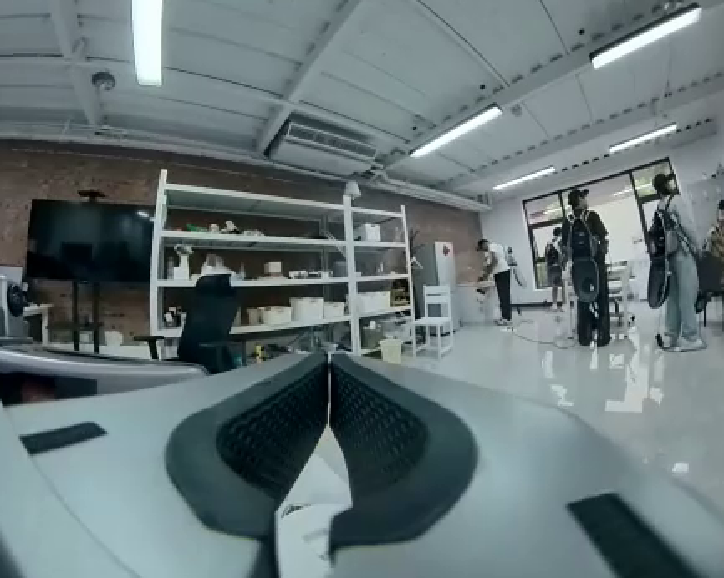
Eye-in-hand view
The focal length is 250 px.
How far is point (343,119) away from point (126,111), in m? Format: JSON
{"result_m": 2.60}
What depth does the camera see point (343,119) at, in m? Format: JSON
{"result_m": 2.53}
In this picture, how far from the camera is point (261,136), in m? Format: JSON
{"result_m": 2.63}
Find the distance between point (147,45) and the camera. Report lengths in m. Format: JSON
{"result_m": 0.81}
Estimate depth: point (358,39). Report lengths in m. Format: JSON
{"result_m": 1.48}
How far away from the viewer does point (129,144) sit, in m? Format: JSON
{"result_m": 1.85}
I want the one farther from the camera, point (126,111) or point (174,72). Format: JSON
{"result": "point (126,111)"}
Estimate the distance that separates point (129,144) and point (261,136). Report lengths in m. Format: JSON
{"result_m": 1.62}
